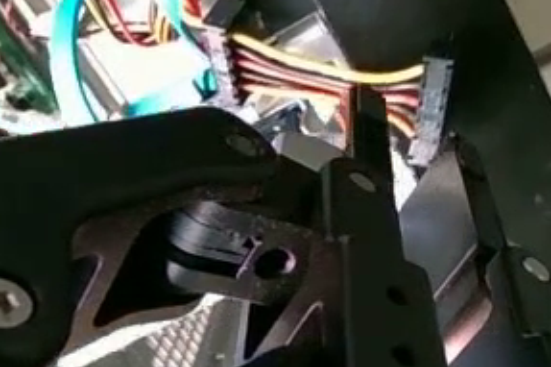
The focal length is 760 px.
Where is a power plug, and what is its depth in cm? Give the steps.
Pixel: (431, 97)
Opposite edges: (420, 171), (442, 57)
Size in pixels = √((442 - 420)² + (171 - 57)²) = 116 px
Physical size ≈ 2.5 cm
Distance = focal length · physical size / size in pixels = 760 · 2.5 / 116 = 16.4 cm
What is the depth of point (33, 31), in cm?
33.4
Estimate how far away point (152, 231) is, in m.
0.105
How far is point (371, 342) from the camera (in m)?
0.083
